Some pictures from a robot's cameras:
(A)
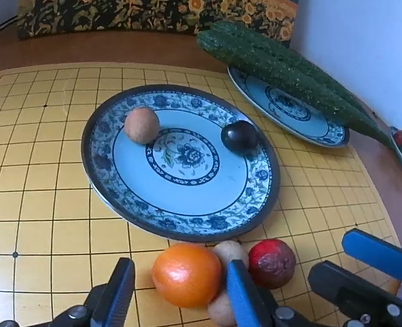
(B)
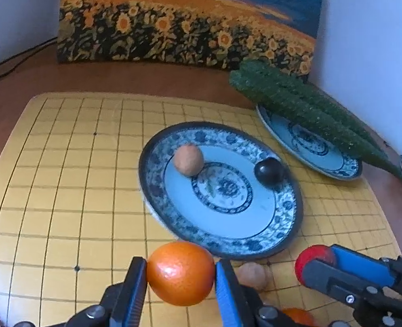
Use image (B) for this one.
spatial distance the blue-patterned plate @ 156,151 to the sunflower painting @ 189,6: 289 millimetres
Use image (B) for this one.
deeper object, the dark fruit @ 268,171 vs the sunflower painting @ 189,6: the sunflower painting
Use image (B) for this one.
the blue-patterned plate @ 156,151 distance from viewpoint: 213 millimetres
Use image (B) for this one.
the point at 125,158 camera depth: 212 millimetres
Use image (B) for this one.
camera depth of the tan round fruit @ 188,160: 199 millimetres
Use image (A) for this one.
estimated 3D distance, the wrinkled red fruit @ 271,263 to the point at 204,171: 83 millimetres
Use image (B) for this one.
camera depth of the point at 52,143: 202 millimetres
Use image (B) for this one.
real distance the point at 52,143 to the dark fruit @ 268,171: 201 millimetres
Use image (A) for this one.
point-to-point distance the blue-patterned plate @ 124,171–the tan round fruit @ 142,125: 34 millimetres
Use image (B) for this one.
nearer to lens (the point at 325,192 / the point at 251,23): the point at 325,192
